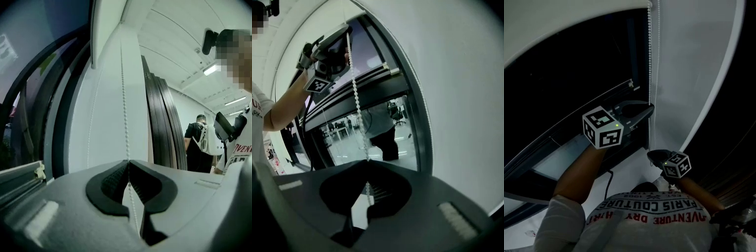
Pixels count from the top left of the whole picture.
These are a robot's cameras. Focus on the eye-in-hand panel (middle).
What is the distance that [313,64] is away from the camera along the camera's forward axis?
3.92 inches

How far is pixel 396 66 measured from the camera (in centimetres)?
22.4

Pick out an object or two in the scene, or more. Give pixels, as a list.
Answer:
- bead chain (355,98)

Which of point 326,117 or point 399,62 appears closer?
point 399,62

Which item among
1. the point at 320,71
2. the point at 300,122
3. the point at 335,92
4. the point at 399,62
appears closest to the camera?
the point at 320,71

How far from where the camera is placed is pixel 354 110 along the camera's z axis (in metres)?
0.329

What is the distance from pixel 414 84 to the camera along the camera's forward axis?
8.11 inches

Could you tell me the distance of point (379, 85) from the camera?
0.878ft

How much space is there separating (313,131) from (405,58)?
2.826 ft

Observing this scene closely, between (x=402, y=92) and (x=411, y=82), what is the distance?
68 mm

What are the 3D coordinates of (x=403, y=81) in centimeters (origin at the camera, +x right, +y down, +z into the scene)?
(9.8, -16.4, 24.6)

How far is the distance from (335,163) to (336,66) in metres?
0.930

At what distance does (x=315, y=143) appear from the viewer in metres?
0.577

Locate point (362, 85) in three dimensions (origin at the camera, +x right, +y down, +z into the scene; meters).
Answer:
(-0.061, -0.161, 0.270)

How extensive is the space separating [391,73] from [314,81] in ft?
0.799

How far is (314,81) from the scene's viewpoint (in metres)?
0.114

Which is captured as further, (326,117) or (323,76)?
(326,117)

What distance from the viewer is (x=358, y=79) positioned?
274 millimetres
